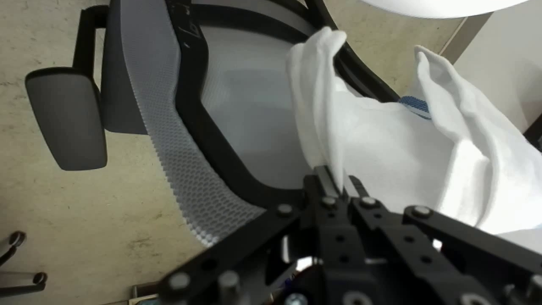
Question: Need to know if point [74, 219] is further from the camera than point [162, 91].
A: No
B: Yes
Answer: B: Yes

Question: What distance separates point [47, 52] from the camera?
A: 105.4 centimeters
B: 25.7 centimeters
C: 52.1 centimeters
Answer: A: 105.4 centimeters

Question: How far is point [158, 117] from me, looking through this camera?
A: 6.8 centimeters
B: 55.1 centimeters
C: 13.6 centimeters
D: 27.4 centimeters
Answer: D: 27.4 centimeters

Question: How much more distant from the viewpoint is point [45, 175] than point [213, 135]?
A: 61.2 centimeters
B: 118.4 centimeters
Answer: B: 118.4 centimeters

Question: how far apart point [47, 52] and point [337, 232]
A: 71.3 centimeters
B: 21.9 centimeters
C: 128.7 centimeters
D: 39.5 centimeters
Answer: C: 128.7 centimeters

